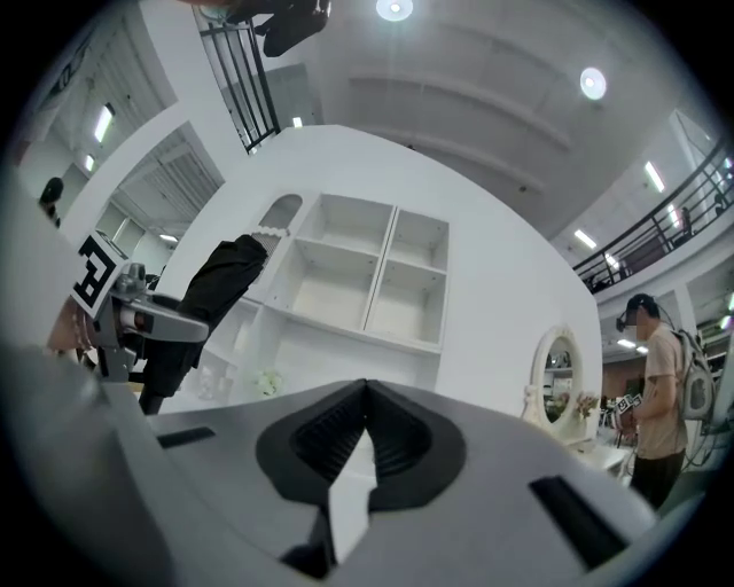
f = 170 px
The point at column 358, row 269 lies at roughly 33 inches from the camera.
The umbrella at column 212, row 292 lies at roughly 6 inches from the camera.
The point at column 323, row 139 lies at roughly 57 inches from the camera.
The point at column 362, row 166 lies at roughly 49 inches from the camera.
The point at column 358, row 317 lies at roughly 33 inches from the camera.
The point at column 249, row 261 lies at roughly 8 inches from the camera.
